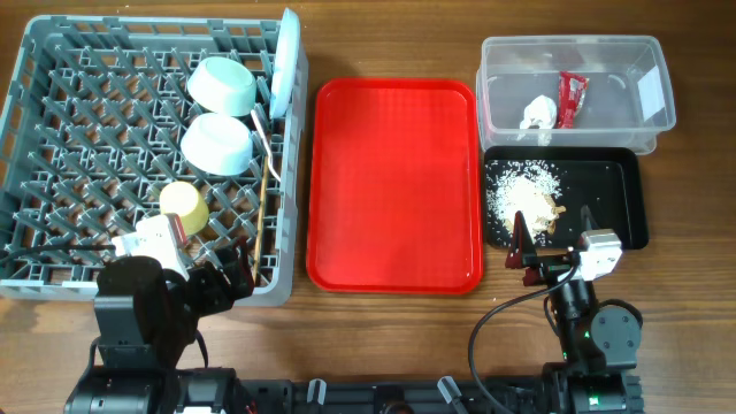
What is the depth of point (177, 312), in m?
0.548
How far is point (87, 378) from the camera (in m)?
0.461
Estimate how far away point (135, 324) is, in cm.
46.2
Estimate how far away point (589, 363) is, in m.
0.622
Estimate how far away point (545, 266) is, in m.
0.676
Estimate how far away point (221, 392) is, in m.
0.677
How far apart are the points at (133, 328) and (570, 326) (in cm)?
50.8
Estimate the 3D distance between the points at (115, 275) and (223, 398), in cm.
27.0
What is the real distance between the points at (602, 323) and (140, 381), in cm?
48.0
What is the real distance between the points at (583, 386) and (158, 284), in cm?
50.4
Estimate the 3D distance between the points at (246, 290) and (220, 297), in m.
0.032
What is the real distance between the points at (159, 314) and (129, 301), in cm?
4.6
